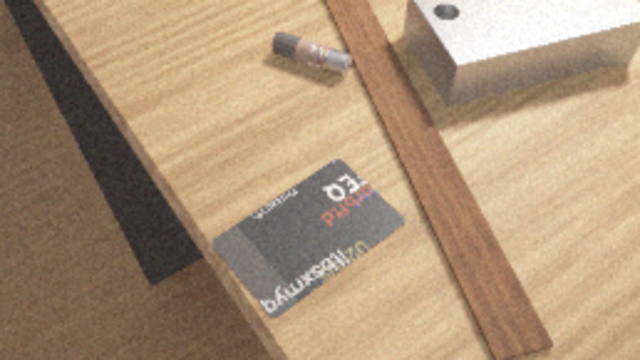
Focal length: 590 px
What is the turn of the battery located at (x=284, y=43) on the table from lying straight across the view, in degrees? 27 deg.
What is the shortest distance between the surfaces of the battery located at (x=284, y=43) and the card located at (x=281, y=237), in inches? 2.4in.
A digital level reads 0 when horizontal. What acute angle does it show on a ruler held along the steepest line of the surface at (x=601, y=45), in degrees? 90 deg.
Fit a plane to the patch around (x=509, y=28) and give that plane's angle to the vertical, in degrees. 90 deg.
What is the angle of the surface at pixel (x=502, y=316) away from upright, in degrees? 90 deg.
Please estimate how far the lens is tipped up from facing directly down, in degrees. 36 deg.
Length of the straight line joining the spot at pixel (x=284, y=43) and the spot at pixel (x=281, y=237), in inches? 5.2in.
